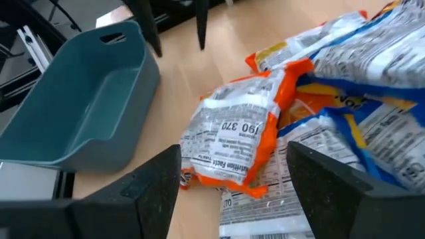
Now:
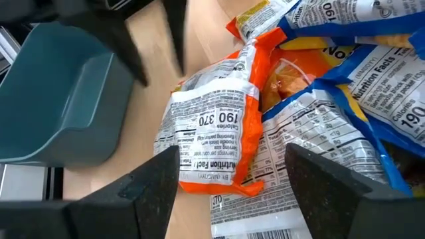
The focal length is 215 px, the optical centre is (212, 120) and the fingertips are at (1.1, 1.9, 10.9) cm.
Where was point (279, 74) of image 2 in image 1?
[293, 113]
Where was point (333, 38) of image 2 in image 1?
[345, 90]
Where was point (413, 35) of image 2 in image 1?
[415, 105]
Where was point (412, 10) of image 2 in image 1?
[413, 85]
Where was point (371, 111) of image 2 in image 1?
[376, 161]
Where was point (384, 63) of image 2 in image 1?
[389, 120]
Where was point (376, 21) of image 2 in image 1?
[383, 87]
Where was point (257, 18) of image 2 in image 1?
[276, 57]
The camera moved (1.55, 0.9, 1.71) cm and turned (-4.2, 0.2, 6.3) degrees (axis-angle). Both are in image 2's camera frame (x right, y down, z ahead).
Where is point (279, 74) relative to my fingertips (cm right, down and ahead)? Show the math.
Same point in image 1: (293, 113)
Lens distortion: small, but the shift is too small to rely on once the turn is undone
Depth: about 16.3 cm
Right of the camera = (x - centre x) * depth / focal length = (279 - 212) * 16.3 / 215 = 5.1 cm
Down from the camera = (y - centre y) * depth / focal length = (74 - 120) * 16.3 / 215 = -3.5 cm
Offset = (right, down, depth) - fingertips = (5.1, -3.5, 16.3) - (1.1, 1.9, 10.9) = (4.0, -5.4, 5.4) cm
If I closed now, would that point be between the fingertips? no
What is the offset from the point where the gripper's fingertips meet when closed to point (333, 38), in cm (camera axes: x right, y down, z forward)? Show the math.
Same point in image 1: (345, 90)
Lens distortion: small
Without the rotation = (345, 90) rotated by (4.2, -0.2, -6.3) degrees = (341, 59)
Parallax in y = 59 - 38 = 21 px
Pixels from centre = 59 - 120 = -61 px
Depth = (focal length * move down - pixels from centre * move ahead) / parallax = (215 * 0.9 - (-61) * 1.71) / 21 = (193.5 - (-104.31)) / 21 = 297.81 / 21 = 14.2 cm
Right of the camera = (x - centre x) * depth / focal length = (333 - 212) * 14.2 / 215 = 8.0 cm
Down from the camera = (y - centre y) * depth / focal length = (38 - 120) * 14.2 / 215 = -5.4 cm
Offset = (right, down, depth) - fingertips = (8.0, -5.4, 14.2) - (1.1, 1.9, 10.9) = (6.9, -7.3, 3.3) cm
If I closed now, would that point be between the fingertips? no
